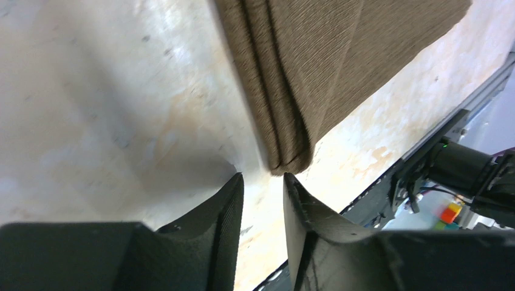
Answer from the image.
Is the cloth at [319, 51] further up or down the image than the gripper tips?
In the image, the cloth at [319, 51] appears further up.

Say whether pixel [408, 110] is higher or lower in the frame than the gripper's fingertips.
Pixel [408, 110] is higher in the frame.

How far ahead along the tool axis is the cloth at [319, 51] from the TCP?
Something like 4.8 centimeters.

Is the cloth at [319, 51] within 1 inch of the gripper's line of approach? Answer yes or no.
No

